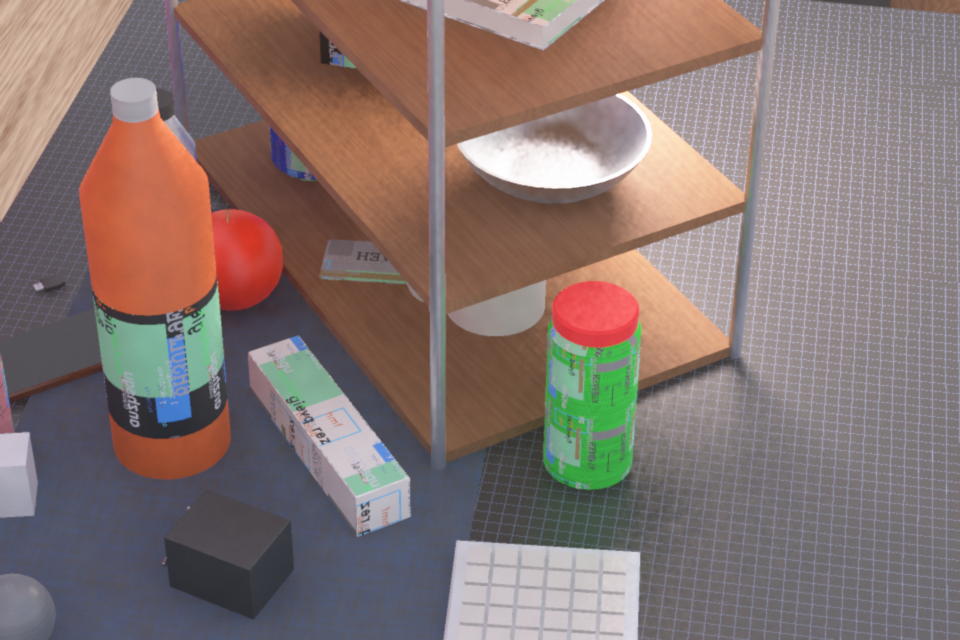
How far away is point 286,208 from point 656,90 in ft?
1.293

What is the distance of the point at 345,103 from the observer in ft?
5.487

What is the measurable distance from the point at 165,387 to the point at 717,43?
18.16 inches

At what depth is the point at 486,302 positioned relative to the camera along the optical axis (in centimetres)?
164.8

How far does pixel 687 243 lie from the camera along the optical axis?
5.860 feet

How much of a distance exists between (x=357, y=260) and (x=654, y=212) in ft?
0.976

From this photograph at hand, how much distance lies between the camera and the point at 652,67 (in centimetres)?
145.2

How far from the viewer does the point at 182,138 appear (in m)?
1.684

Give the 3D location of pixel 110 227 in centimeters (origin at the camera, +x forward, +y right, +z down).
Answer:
(141.1, -24.9, -6.2)

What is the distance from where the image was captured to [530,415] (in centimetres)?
159.4

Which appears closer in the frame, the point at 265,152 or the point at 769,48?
the point at 769,48

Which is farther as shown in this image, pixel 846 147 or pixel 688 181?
pixel 846 147

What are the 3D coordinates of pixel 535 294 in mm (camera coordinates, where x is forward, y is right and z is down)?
(1661, 44, -20)

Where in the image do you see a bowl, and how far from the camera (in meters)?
(564, 152), 1.613 meters

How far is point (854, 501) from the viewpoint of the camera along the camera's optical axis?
1.539 metres

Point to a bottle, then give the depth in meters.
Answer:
[155, 292], 1.441 meters

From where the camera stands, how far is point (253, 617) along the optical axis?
4.716ft

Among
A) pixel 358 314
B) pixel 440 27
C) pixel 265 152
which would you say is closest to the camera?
pixel 440 27

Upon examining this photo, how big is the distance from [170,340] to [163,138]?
0.151m
